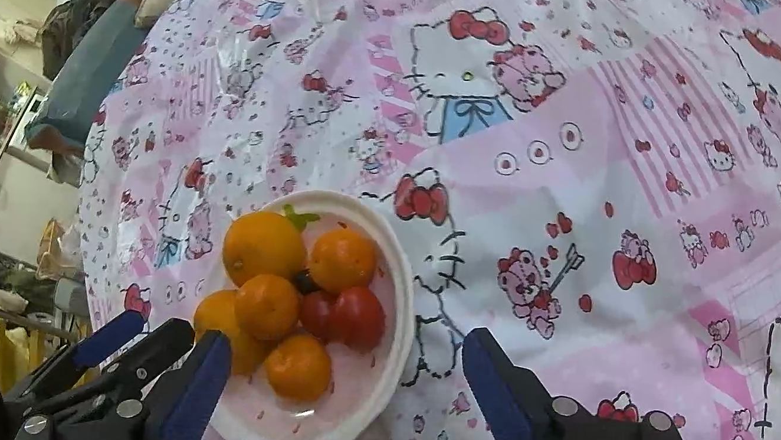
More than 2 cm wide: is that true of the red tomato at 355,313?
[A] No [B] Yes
B

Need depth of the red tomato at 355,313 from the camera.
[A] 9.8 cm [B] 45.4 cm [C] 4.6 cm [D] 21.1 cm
D

